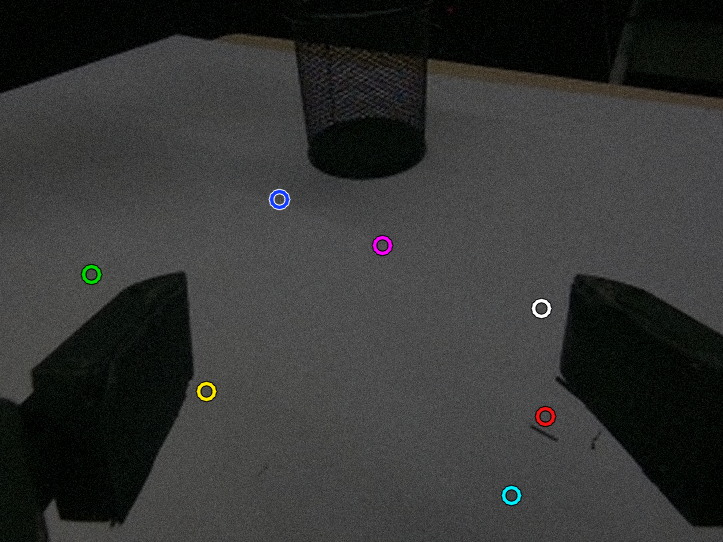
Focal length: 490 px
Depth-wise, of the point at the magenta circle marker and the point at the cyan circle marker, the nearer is the point at the cyan circle marker.
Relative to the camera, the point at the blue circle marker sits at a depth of 30.6 centimeters.
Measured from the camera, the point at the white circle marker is 22.5 centimeters away.
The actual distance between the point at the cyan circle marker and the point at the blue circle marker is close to 21.2 centimeters.
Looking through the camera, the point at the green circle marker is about 25.8 centimeters away.
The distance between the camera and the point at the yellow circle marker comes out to 19.6 centimeters.
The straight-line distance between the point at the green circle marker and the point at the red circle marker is 23.2 centimeters.
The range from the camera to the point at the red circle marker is 18.3 centimeters.
